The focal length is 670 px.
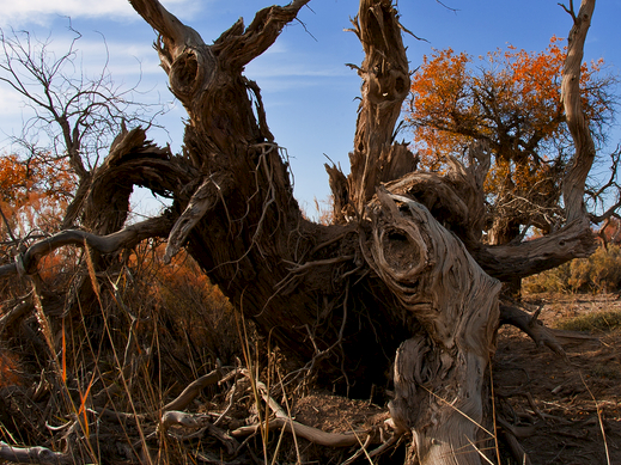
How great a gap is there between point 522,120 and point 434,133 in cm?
195

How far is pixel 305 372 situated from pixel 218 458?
938mm

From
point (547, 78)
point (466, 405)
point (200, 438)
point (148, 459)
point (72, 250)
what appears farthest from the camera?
point (547, 78)

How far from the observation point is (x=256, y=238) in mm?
5227

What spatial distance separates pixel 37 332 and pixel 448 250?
352 cm

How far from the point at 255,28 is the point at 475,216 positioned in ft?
7.70

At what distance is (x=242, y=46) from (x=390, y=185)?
159 cm

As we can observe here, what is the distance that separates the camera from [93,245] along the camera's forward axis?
4809 mm

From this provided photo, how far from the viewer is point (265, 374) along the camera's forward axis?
5935mm

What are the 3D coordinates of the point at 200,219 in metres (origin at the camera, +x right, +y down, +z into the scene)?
(-0.80, -0.11, 5.01)

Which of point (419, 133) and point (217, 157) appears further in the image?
point (419, 133)

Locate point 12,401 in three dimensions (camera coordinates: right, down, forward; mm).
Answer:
(-2061, 1159, 4982)

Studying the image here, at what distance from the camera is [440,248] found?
15.2 ft

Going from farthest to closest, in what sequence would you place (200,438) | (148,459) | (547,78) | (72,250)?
(547,78)
(72,250)
(200,438)
(148,459)

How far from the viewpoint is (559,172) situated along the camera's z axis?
39.2ft

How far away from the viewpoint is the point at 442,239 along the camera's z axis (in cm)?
471

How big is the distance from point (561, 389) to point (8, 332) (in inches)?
188

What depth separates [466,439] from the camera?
4.16 meters

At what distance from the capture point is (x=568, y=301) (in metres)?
9.69

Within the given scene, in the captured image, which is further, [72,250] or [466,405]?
[72,250]

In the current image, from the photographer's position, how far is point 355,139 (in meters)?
5.91

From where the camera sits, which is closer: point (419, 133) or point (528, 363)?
point (528, 363)

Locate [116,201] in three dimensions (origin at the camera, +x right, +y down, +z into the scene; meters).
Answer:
(-1.58, -0.27, 5.65)
